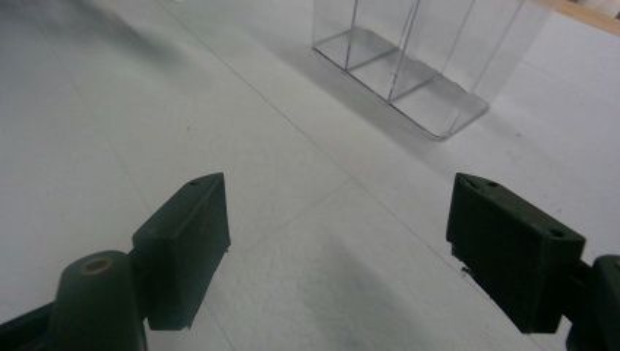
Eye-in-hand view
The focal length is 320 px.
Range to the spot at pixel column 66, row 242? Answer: 5.6in
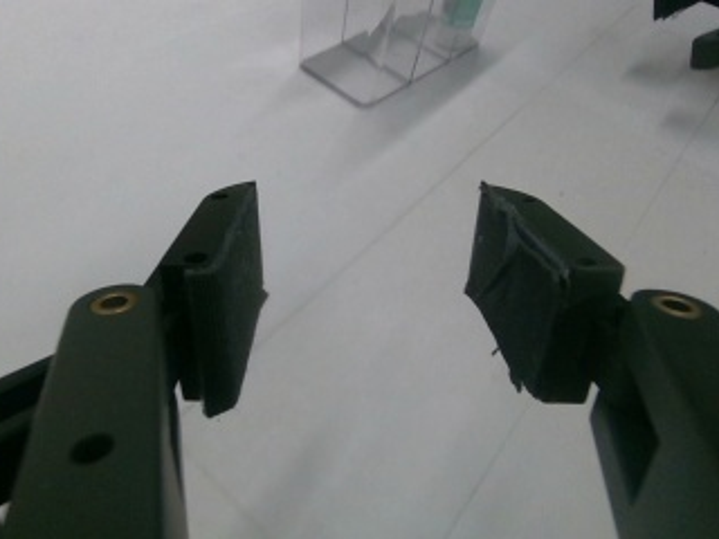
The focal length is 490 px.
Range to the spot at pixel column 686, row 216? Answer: 10.7in
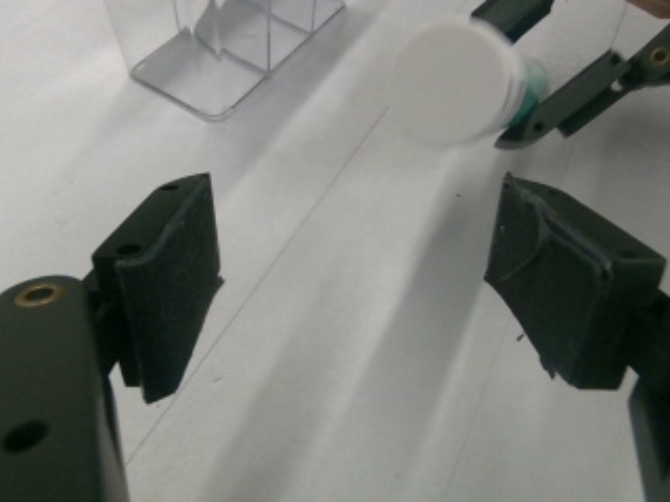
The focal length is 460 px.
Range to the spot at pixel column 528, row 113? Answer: 5.8in
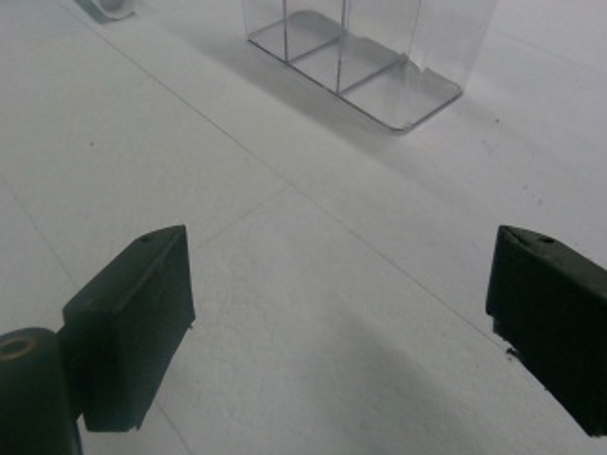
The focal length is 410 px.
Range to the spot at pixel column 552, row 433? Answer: 4.8in
